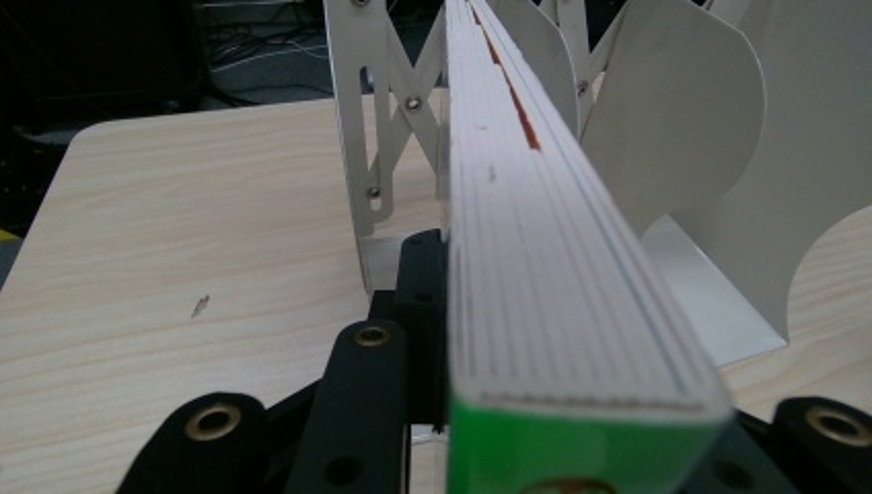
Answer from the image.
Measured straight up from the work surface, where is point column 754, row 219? 0.045 meters
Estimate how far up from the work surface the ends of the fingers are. 0.129 meters
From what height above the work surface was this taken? 0.218 meters
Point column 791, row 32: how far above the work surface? 0.134 meters
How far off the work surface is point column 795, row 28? 0.135 meters
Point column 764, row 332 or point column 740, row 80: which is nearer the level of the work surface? point column 764, row 332
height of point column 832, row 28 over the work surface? 0.141 meters
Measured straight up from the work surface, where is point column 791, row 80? 0.116 meters
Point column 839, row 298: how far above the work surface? 0.000 meters
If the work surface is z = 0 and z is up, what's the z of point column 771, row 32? 0.130 meters
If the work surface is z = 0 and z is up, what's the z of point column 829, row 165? 0.093 meters
